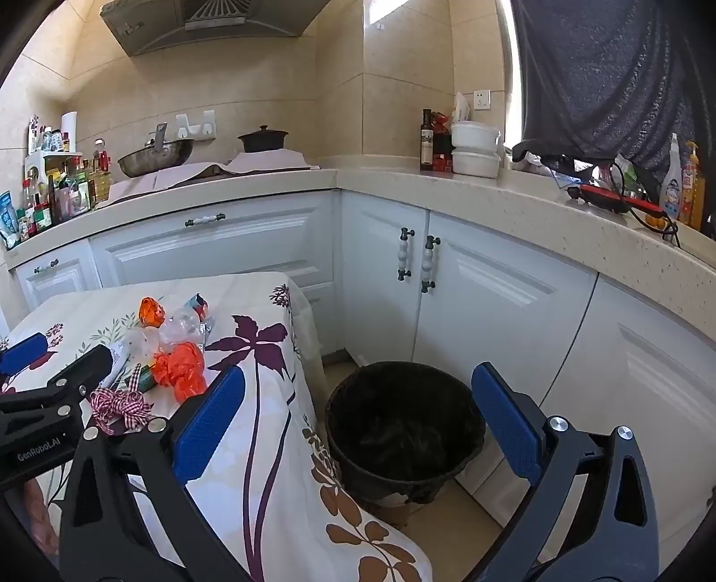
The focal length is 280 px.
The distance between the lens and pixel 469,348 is 0.49 metres.
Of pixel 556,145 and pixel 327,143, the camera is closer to pixel 556,145.
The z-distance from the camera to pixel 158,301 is 0.40 metres.
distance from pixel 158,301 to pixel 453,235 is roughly 0.55 metres
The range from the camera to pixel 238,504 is 0.14 metres.
